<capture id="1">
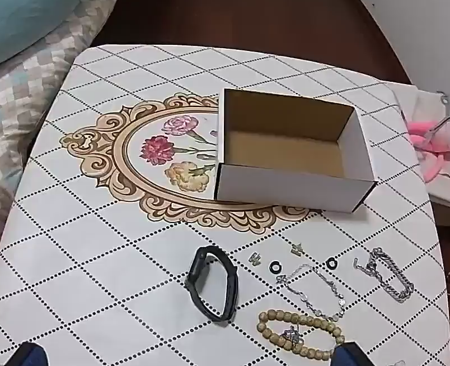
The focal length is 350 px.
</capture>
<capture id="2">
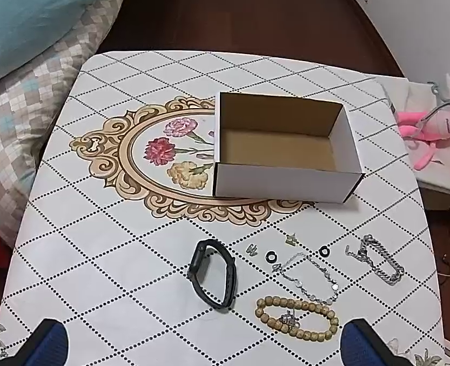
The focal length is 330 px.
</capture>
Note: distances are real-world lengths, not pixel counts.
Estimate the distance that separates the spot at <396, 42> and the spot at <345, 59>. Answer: 26.4 centimetres.
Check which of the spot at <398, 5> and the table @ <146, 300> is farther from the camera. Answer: The spot at <398, 5>.
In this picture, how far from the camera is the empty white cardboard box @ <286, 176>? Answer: 37.5 centimetres.
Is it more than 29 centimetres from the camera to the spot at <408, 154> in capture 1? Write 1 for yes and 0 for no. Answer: 1
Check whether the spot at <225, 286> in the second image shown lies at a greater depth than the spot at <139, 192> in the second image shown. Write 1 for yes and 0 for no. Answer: 0
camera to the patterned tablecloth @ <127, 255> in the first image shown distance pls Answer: 34.8 centimetres.
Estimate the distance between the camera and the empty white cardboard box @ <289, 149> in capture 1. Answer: 45.2 centimetres.
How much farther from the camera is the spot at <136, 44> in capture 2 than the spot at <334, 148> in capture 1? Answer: 83.7 centimetres.
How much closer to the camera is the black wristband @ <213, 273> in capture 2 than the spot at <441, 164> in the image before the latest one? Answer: 48.5 centimetres.
